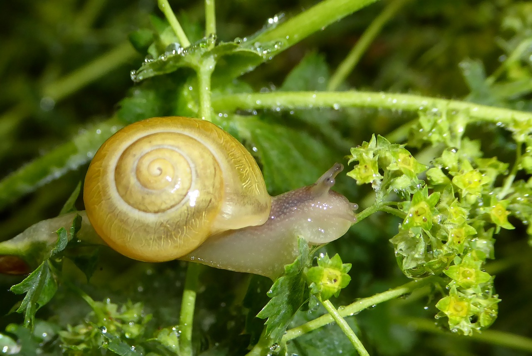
So how far is the hairy plant stem at (357, 307) from the serrated leaf at (286, 295) (metres)? Leave out the unit.
0.007
In three-dimensional space, how far apart are point (161, 180) and point (221, 246) (metres)? Leave out the unit.
0.011
how far is it point (301, 177) to point (229, 68)
Measure in metres. Leave out the unit.
0.015
Please verify whether the lens is less than 0.04 meters from the serrated leaf at (286, 295). Return a boolean.
false
Give me the range from the camera to the hairy plant stem at (357, 307). Measure in metres. Leave out the unit.
0.067
Give me the range from the camera to point (221, 246). Measure in metres. Leave out the unit.
0.073
